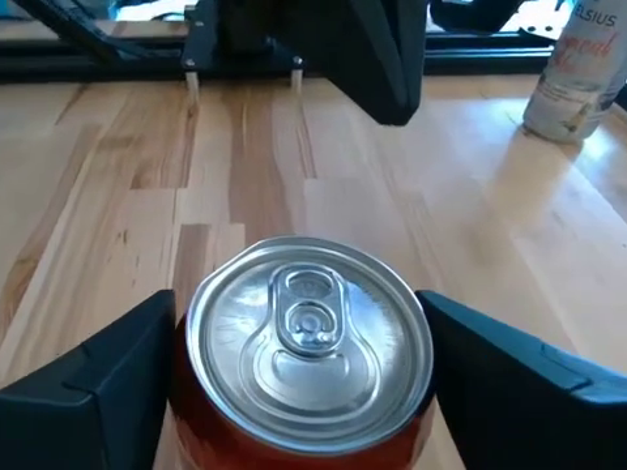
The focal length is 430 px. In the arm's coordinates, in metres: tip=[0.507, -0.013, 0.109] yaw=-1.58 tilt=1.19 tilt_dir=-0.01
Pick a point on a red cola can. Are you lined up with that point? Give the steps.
Red cola can: pixel (297, 353)
Spot straight below the gripper: (306, 308)
Gap right in the image ≈ -0.004 m
Gap up in the image ≈ -0.019 m
Image right, in the arm's axes = (cos(yaw), sin(yaw)) = (cos(-1.58), sin(-1.58)) = (-0.009, -1.000)
Image up, in the arm's axes = (-sin(yaw), cos(yaw)) = (1.000, -0.009)
Move = gap right × image right + gap up × image up = -0.004 × (-0.009, -1.000) + (-0.019) × (1.000, -0.009) = (-0.019, 0.004) m
Goal = tip + move = (0.507, -0.013) + (-0.019, 0.004) = (0.488, -0.009) m
Distance to move = √((-0.019)² + 0.004²) = 0.019 m
Lined up (within 0.02 m)? 0.019 < 0.02, so yes
